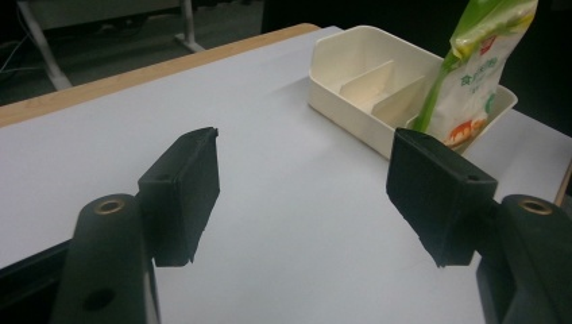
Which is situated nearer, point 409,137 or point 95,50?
point 409,137

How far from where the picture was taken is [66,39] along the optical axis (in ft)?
5.810

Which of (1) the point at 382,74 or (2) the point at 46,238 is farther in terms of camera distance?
(1) the point at 382,74

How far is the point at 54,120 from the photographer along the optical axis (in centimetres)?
35.4

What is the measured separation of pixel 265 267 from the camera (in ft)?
0.850

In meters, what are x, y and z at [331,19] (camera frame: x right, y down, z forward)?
(0.190, -0.602, 1.232)

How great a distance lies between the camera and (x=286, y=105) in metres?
0.436

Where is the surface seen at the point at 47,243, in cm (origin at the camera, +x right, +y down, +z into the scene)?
(-20.4, 7.0, 24.8)

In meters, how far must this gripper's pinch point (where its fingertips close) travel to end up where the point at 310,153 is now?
0.264

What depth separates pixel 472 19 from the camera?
0.260 metres

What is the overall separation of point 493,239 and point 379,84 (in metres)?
0.418

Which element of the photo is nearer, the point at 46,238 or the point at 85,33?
the point at 46,238

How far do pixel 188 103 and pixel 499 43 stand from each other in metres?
0.376

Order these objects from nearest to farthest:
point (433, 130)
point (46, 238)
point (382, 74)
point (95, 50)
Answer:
1. point (46, 238)
2. point (433, 130)
3. point (382, 74)
4. point (95, 50)

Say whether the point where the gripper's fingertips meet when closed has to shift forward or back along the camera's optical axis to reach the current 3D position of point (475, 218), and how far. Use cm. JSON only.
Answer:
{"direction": "back", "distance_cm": 3.2}

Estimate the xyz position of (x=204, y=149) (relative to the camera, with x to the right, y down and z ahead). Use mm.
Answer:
(-25, -4, 90)

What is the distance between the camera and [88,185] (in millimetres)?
296

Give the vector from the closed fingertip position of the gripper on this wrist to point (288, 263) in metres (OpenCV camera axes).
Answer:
(-0.003, 0.096, 0.157)

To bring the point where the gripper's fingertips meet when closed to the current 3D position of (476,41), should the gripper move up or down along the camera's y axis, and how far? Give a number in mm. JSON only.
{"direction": "up", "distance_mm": 107}

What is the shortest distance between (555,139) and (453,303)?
0.384 m

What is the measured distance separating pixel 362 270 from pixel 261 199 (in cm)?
12.2

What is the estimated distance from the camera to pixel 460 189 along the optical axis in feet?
0.240

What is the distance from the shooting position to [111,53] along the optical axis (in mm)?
1726

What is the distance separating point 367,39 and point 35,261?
1.577 ft

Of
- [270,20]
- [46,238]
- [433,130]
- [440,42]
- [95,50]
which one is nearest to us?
[46,238]

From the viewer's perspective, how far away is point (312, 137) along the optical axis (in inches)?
15.48

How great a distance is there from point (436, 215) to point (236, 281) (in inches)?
8.06
